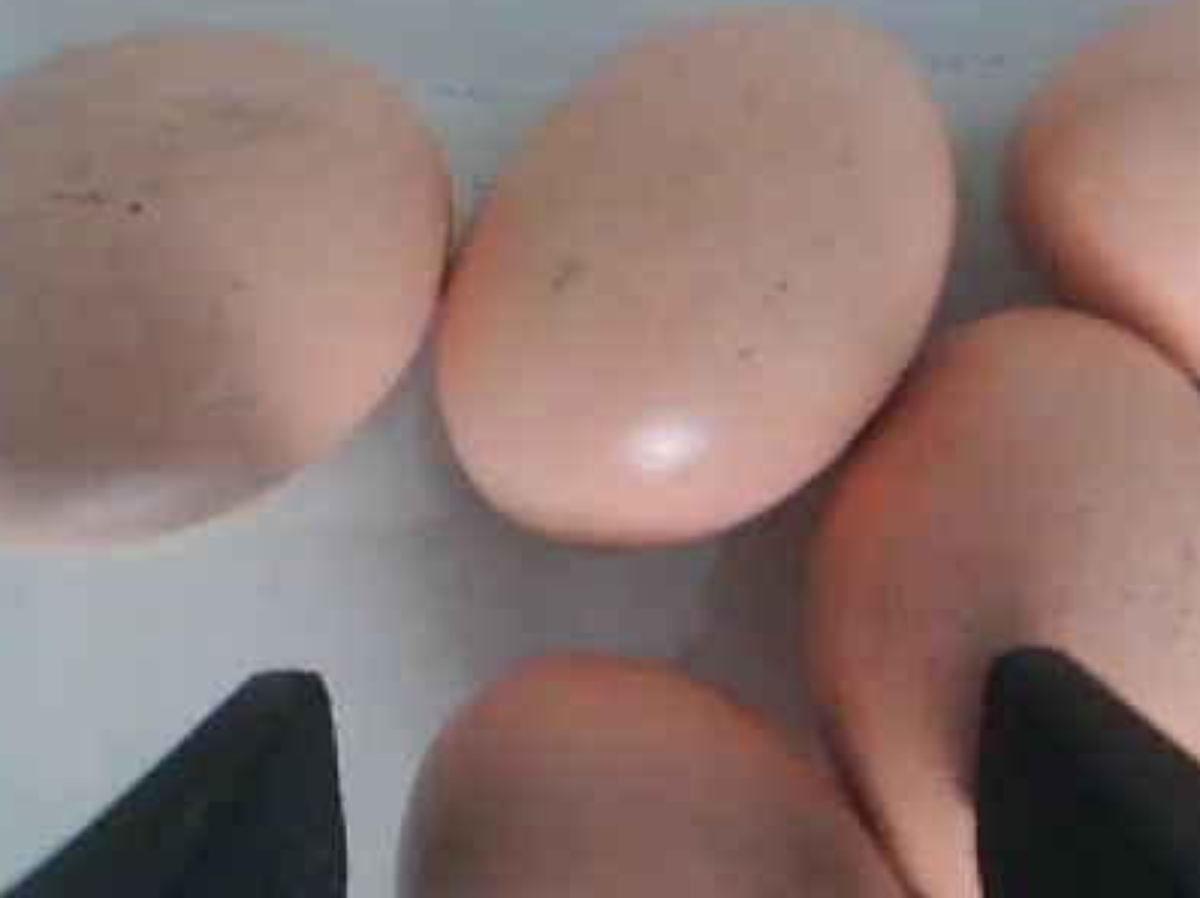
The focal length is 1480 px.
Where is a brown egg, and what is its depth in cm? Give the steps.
Pixel: (143, 278)
Opposite edges: (32, 71), (220, 509)
Span in pixels = √((220 − 32)² + (509 − 71)²) = 477 px
Real span ≈ 4.1 cm
Distance = focal length × real span ÷ span in pixels = 1480 × 4.1 ÷ 477 = 12.7 cm
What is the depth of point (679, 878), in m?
0.112
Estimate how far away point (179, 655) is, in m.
0.159
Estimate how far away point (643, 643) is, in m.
0.168
